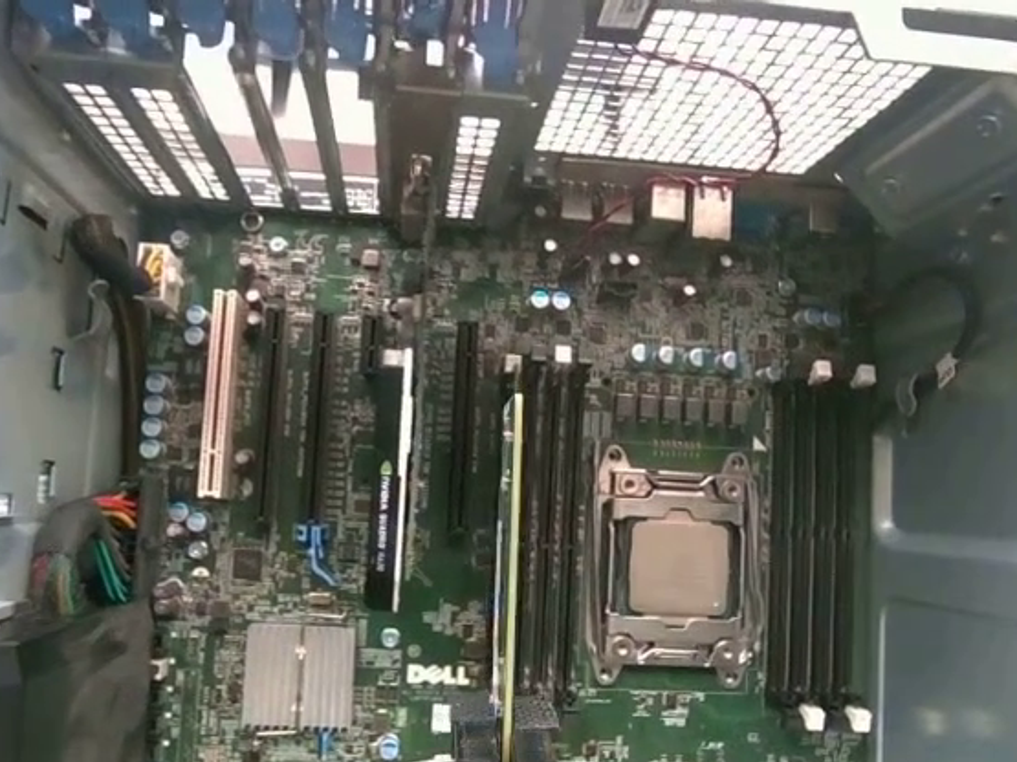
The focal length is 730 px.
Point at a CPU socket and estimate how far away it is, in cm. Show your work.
Location: (675, 559)
Edge pixels: (673, 665), (676, 472)
Apparent span = sqrt((676 - 673)**2 + (665 - 472)**2) = 193 px
Real span ~ 8.3 cm
Depth = focal length * real span / apparent span = 730 * 8.3 / 193 = 31.4 cm
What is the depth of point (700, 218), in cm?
29.9
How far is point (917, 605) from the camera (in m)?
0.297
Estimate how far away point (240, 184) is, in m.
0.288
